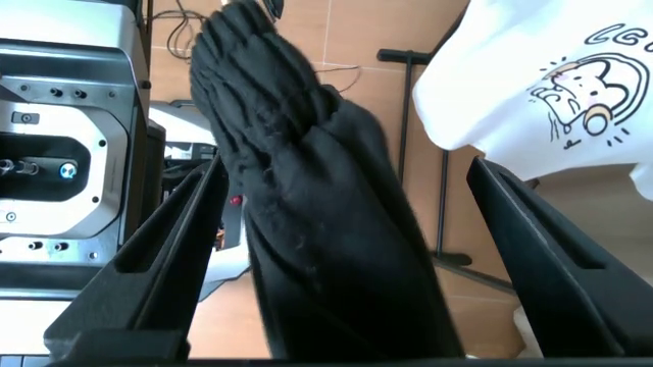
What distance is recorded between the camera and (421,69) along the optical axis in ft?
4.17

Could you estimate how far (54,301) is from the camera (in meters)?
0.35

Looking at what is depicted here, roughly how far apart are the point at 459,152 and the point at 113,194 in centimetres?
113.1

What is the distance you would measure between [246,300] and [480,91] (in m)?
0.99

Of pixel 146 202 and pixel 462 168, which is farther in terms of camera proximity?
pixel 462 168

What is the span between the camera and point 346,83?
1.25m

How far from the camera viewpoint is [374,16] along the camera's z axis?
1.28 m

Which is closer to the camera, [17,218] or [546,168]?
[17,218]

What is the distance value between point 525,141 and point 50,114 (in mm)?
772

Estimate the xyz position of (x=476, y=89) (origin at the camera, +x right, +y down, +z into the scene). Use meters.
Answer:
(0.291, -0.178, 0.636)

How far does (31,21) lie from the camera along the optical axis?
353 millimetres

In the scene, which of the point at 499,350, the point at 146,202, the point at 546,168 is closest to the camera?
the point at 146,202

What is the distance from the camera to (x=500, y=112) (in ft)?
2.14

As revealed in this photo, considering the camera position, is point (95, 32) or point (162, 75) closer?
point (95, 32)

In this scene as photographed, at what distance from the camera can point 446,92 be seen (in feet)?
2.40

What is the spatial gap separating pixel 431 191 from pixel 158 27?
3.964ft

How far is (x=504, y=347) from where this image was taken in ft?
3.88

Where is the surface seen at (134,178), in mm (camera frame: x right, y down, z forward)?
(-225, -3, 385)

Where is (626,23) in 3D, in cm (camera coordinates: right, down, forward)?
(34.9, -18.3, 38.2)

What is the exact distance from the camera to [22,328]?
332 millimetres

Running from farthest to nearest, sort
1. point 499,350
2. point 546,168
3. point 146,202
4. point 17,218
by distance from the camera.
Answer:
point 499,350
point 546,168
point 146,202
point 17,218

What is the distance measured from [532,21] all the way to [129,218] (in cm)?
58.0

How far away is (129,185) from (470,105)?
62.6cm
